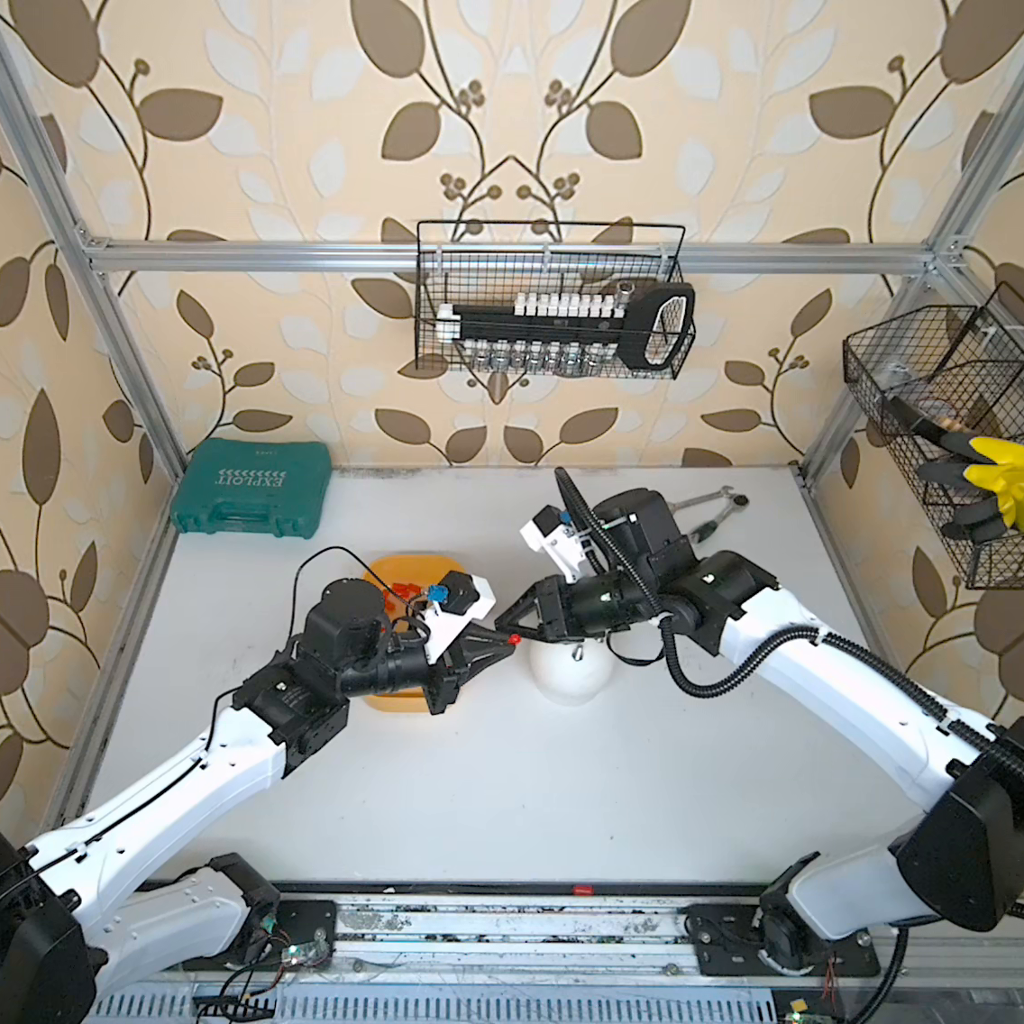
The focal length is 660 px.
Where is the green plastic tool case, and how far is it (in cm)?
(283, 489), 113.4 cm
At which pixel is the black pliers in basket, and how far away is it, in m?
(977, 525), 0.652 m
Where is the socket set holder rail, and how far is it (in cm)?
(651, 324), 85.0 cm
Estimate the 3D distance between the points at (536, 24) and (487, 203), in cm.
20.1
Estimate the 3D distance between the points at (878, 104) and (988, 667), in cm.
72.0
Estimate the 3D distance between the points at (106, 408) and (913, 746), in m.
1.101
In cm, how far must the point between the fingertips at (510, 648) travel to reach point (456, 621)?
11.4
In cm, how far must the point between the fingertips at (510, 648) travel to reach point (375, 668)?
15.8
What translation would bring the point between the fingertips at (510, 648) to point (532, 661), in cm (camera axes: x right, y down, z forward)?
4.7, 5.3, 20.8
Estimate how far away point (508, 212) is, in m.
0.907
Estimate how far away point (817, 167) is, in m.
0.853
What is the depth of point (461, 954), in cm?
73.9
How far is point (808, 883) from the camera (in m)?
0.623
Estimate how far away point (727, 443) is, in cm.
122.3
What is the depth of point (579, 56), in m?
0.769
